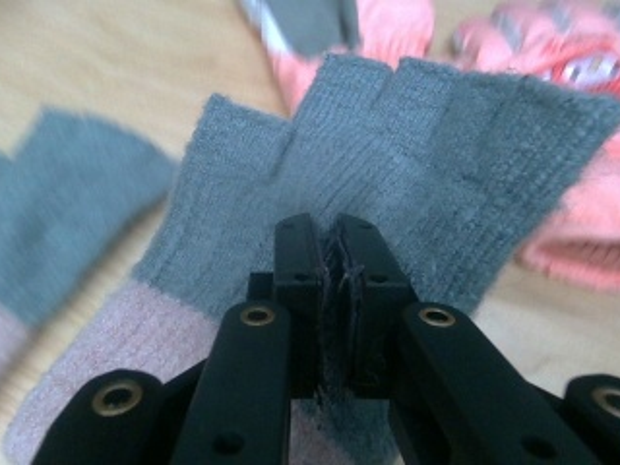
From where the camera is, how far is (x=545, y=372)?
18.8 centimetres

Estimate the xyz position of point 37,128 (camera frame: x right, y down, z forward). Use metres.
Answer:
(-0.146, -0.056, 0.214)

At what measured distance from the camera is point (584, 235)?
0.566 feet

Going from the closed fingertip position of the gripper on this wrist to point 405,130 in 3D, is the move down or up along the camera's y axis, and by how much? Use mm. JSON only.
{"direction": "up", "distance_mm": 35}

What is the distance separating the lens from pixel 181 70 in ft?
0.83

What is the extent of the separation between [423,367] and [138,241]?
16.6 cm

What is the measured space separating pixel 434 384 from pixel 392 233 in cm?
5.0

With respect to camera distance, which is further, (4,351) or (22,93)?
(22,93)

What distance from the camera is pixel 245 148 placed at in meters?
0.12

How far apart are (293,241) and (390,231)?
27 mm

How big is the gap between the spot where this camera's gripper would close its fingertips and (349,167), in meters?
0.03

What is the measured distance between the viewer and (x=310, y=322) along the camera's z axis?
3.05 inches

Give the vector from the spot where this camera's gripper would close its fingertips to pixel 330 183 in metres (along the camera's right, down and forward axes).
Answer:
(0.005, -0.022, 0.000)

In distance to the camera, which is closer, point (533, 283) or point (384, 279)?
point (384, 279)

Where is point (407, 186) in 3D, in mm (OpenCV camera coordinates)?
(24, -11, 105)

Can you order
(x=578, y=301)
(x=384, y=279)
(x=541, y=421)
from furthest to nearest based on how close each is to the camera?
(x=578, y=301) > (x=384, y=279) > (x=541, y=421)

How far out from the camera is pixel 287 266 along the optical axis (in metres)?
0.08

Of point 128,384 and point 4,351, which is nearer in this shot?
point 128,384

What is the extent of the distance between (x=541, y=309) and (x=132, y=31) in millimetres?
287

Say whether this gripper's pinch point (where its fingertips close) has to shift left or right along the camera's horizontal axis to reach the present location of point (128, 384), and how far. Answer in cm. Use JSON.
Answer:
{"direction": "left", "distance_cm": 2.6}

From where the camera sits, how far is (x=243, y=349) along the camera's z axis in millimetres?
64

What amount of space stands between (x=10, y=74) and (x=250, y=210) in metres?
0.22

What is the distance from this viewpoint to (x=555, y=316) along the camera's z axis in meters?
0.20

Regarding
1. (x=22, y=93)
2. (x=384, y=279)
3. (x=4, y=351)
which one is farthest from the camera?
(x=22, y=93)

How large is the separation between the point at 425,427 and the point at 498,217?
0.05m

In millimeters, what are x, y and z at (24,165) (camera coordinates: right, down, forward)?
(-143, -33, 199)

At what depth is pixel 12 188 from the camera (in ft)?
0.62
